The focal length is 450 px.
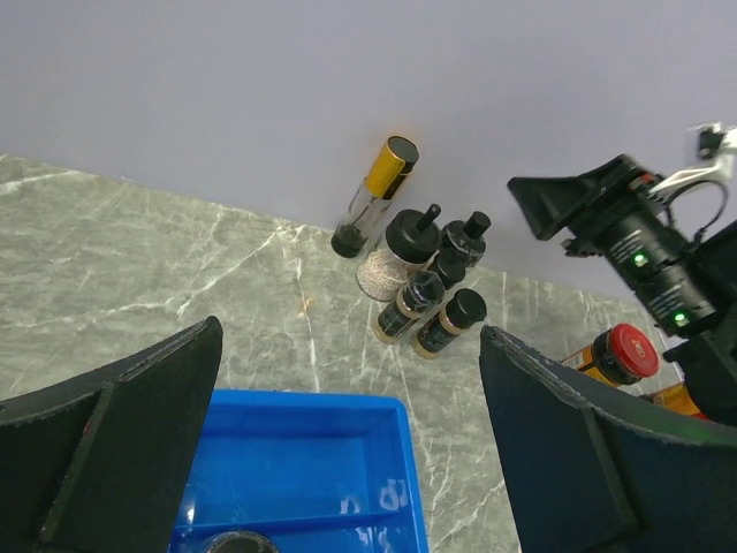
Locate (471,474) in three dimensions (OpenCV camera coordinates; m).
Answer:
(0.115, 0.215, 0.495)

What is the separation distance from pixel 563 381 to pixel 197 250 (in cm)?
47.9

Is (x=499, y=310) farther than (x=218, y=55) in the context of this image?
Yes

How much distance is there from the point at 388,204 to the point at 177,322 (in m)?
0.26

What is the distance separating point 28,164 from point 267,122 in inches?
10.43

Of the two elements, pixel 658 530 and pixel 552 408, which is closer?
pixel 658 530

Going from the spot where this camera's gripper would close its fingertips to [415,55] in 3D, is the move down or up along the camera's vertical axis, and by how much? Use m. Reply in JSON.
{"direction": "up", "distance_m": 0.229}

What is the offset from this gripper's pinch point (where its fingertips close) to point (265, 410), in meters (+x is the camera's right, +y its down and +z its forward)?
(-0.077, 0.090, 0.219)

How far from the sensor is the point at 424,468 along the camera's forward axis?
477mm

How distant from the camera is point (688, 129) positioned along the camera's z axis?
1.673ft

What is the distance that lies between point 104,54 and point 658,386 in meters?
0.86

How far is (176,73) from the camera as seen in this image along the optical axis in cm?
42.6

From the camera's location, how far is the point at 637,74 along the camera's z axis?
450mm

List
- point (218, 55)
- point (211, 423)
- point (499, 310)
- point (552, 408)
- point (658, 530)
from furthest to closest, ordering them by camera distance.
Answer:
1. point (499, 310)
2. point (218, 55)
3. point (211, 423)
4. point (552, 408)
5. point (658, 530)

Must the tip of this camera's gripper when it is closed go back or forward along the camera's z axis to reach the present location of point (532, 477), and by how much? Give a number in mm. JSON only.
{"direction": "back", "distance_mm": 48}

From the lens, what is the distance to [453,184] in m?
0.56

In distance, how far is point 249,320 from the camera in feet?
1.60

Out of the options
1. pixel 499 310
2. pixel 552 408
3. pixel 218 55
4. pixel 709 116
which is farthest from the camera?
pixel 499 310

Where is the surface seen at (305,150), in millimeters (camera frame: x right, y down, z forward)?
(-69, -145, 507)

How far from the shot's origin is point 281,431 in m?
0.42

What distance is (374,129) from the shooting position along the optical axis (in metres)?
0.49

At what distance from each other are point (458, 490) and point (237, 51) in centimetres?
49.0

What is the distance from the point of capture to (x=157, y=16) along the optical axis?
384mm

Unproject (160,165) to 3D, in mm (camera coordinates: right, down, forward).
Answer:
(-235, -130, 510)

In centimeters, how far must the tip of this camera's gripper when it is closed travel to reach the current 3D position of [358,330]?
39.2

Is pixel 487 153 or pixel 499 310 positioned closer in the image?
pixel 487 153

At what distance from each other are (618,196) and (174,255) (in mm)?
446
